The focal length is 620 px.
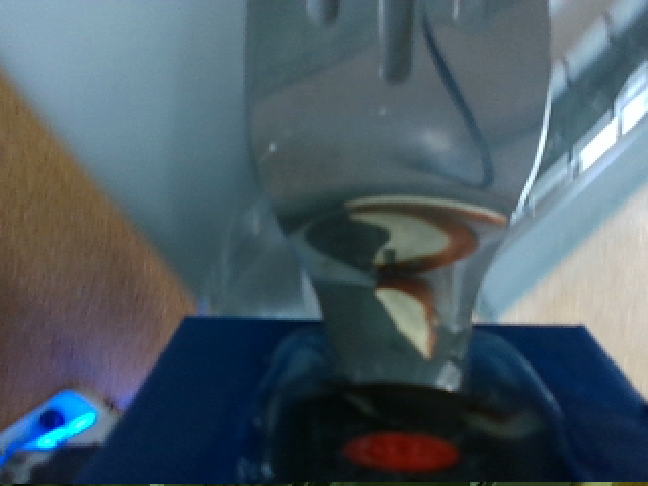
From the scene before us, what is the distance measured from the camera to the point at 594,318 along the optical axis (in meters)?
0.329

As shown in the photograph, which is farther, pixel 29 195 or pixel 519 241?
pixel 29 195

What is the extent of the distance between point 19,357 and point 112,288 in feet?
0.271

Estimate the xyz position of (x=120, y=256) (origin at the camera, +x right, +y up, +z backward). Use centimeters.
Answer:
(-13.4, -0.9, -39.1)

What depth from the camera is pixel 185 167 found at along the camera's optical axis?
0.116m

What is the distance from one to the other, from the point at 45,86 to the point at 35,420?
329 millimetres

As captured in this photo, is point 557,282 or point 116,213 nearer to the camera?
point 557,282

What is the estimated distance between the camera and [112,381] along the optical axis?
0.395 meters

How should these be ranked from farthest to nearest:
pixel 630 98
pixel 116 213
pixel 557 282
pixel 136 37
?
1. pixel 116 213
2. pixel 557 282
3. pixel 630 98
4. pixel 136 37

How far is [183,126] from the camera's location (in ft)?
0.375

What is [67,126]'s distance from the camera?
0.398 ft

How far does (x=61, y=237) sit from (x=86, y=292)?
39 mm

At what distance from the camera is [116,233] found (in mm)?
391

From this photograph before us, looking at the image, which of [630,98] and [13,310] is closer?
[630,98]

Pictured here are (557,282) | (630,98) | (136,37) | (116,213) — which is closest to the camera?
(136,37)

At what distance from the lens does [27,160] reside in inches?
15.86

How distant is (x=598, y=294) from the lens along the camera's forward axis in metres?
0.329

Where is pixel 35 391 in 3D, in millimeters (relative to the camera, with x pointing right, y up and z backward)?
(-195, -98, -407)

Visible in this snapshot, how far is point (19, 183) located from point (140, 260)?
99mm

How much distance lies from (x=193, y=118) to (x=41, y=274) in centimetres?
33.5

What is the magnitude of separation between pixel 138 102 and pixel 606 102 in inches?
7.46

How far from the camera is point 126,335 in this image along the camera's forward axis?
39.2 centimetres

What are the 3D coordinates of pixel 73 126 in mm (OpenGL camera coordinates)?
(-50, 22, -121)
